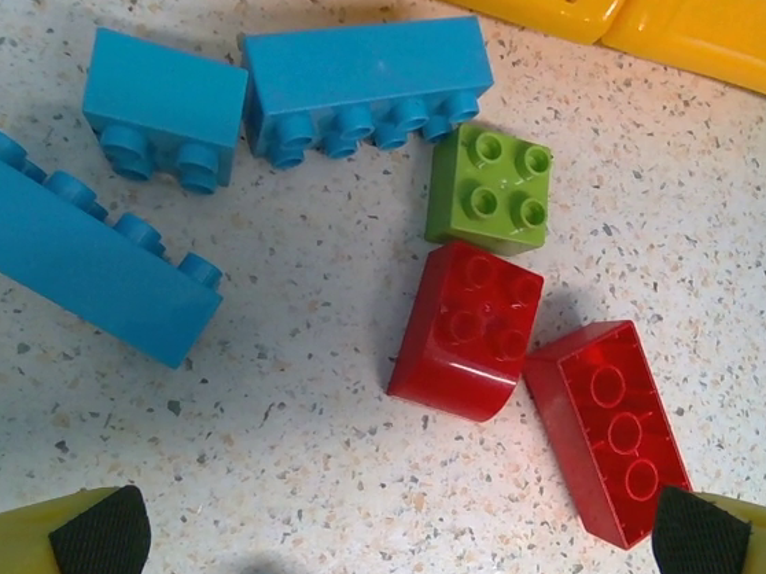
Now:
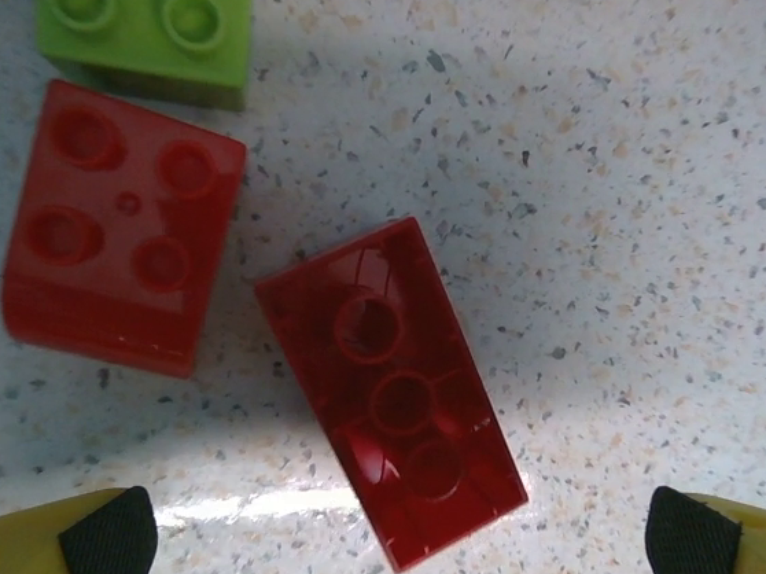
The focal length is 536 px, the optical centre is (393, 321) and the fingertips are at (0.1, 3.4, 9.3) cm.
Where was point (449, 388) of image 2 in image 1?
[647, 424]
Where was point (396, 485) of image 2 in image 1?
[622, 489]
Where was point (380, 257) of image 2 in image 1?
[613, 343]
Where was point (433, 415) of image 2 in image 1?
[641, 441]
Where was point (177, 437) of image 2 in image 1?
[465, 464]
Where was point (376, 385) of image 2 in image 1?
[611, 421]
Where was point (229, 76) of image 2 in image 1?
[534, 240]
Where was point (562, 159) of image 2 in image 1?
[674, 288]
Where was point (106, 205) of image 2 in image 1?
[484, 311]
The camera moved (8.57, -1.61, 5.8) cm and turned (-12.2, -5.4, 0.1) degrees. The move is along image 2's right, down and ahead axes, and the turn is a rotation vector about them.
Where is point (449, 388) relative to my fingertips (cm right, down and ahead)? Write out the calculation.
Match in image 1: (647, 424)
Lens distortion: small
With the camera's turn undone = (647, 424) rotated by (12.2, 5.4, -0.1) degrees = (707, 310)
Shift in x = 707 - 449 = 258 px
Pixels from centre = 707 - 393 = 314 px
Depth = (focal length * move right - pixels from centre * move ahead) / shift = (536 * 8.57 - 314 * 5.8) / 258 = (4593.52 - 1821.2) / 258 = 2772.32 / 258 = 10.7 cm
Right of the camera = (x - centre x) * depth / focal length = (449 - 393) * 10.7 / 536 = 1.1 cm
Down from the camera = (y - centre y) * depth / focal length = (388 - 321) * 10.7 / 536 = 1.3 cm
Offset = (right, down, depth) - fingertips = (1.1, 1.3, 10.7) - (0.1, 3.4, 9.3) = (1.0, -2.1, 1.4) cm
If I closed now, would that point be between the fingertips? no
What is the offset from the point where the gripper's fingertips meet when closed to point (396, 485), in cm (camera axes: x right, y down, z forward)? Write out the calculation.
Match in image 1: (622, 489)
Lens distortion: small
With the camera's turn undone = (622, 489) rotated by (12.2, 5.4, -0.1) degrees = (673, 374)
Shift in x = 673 - 396 = 277 px
Pixels from centre = 673 - 393 = 280 px
Depth = (focal length * move right - pixels from centre * move ahead) / shift = (536 * 8.57 - 280 * 5.8) / 277 = (4593.52 - 1624) / 277 = 2969.52 / 277 = 10.7 cm
Right of the camera = (x - centre x) * depth / focal length = (396 - 393) * 10.7 / 536 = 0.1 cm
Down from the camera = (y - centre y) * depth / focal length = (485 - 321) * 10.7 / 536 = 3.3 cm
Offset = (right, down, depth) - fingertips = (0.1, 3.3, 10.7) - (0.1, 3.4, 9.3) = (0.0, -0.1, 1.4) cm
If I closed now, would that point be between the fingertips? maybe
